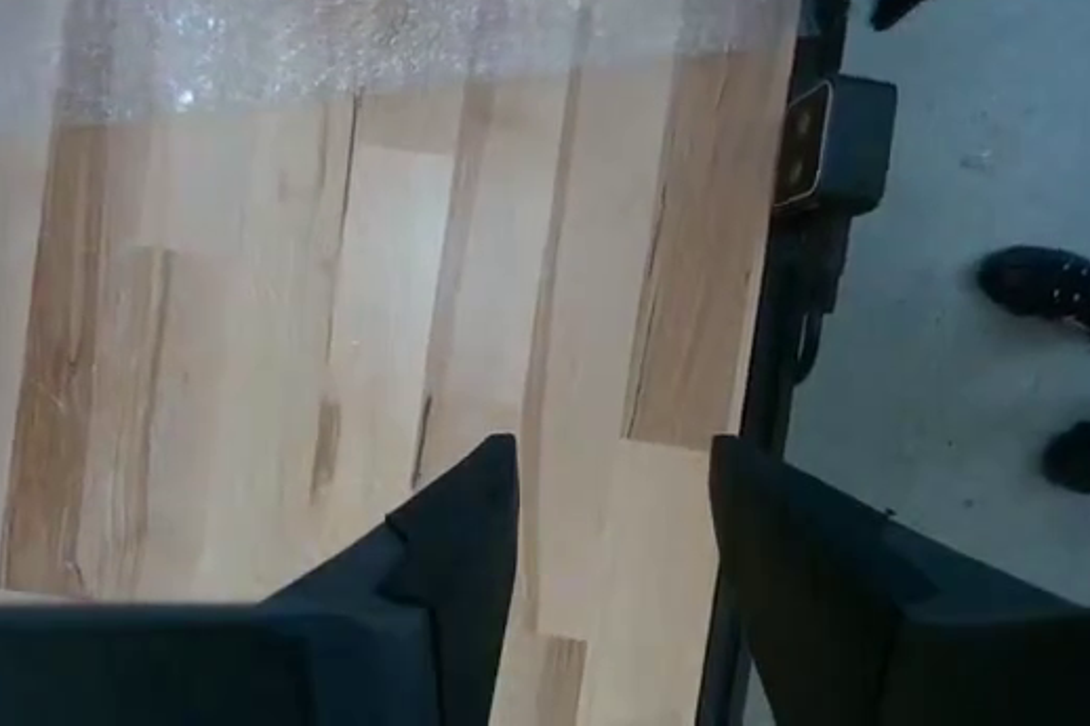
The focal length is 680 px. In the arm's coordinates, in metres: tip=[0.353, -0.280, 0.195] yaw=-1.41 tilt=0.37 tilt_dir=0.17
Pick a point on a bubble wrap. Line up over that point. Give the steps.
Bubble wrap: pixel (93, 45)
Going straight down, the gripper lands at: (585, 408)
Gap right in the image ≈ -0.213 m
Gap up in the image ≈ 0.158 m
Image right, in the arm's axes = (cos(yaw), sin(yaw)) = (cos(-1.41), sin(-1.41)) = (0.160, -0.987)
Image up, in the arm's axes = (-sin(yaw), cos(yaw)) = (0.987, 0.160)
Move = gap right · image right + gap up · image up = -0.213 · (0.160, -0.987) + 0.158 · (0.987, 0.160) = (0.122, 0.236) m
Goal = tip + move = (0.353, -0.280) + (0.122, 0.236) = (0.475, -0.044) m
Distance to move = √(0.122² + 0.236²) = 0.266 m
Lined up already (within 0.02 m)? 0.266 ≥ 0.02, so no
